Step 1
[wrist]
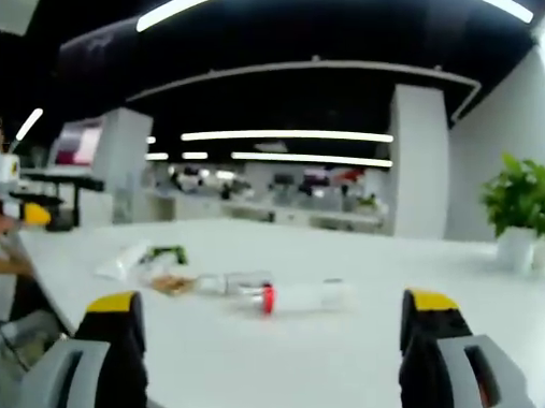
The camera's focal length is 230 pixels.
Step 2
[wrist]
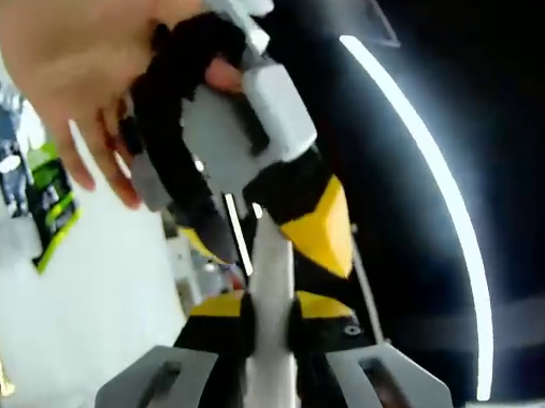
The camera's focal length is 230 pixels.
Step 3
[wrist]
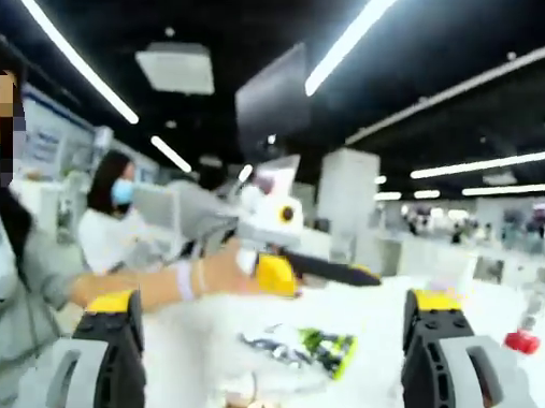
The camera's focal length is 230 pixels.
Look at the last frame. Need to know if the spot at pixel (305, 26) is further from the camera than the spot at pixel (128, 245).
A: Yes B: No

A: Yes

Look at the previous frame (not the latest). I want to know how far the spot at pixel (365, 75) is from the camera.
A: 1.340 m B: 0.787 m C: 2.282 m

C: 2.282 m

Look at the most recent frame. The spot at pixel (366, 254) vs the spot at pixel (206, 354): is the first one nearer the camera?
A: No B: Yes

A: No

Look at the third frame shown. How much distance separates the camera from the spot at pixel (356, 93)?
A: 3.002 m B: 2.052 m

A: 3.002 m

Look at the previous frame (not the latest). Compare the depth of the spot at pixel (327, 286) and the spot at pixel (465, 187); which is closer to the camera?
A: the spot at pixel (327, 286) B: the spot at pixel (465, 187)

B: the spot at pixel (465, 187)

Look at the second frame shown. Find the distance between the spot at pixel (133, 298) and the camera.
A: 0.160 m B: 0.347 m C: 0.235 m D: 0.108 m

B: 0.347 m

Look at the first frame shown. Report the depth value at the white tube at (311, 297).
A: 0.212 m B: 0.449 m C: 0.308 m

C: 0.308 m

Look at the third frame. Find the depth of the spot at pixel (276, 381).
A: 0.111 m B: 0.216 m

B: 0.216 m

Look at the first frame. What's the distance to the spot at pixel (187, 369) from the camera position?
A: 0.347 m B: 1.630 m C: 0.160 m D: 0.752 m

C: 0.160 m

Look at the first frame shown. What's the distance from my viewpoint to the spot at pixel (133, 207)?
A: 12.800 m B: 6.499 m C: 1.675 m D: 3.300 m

D: 3.300 m

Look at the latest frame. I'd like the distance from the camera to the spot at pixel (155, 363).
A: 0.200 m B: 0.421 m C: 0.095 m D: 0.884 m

A: 0.200 m

